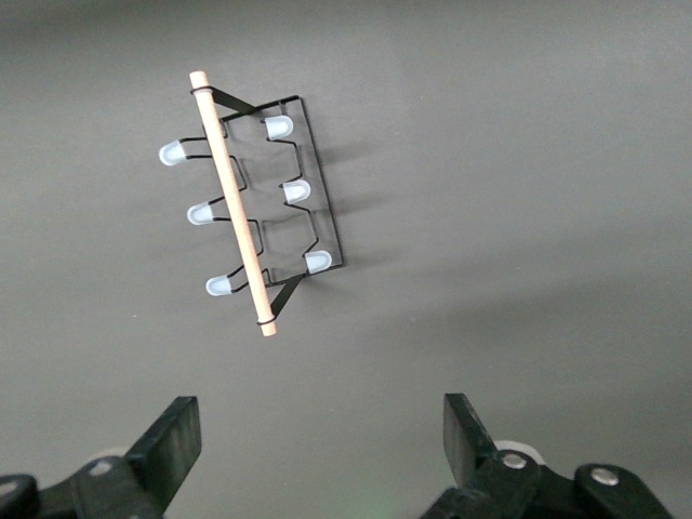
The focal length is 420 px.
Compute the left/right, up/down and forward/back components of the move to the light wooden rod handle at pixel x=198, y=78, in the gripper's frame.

left: 12.3 cm, up: 20.8 cm and forward: 22.2 cm

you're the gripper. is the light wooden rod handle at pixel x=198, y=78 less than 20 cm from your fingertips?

no

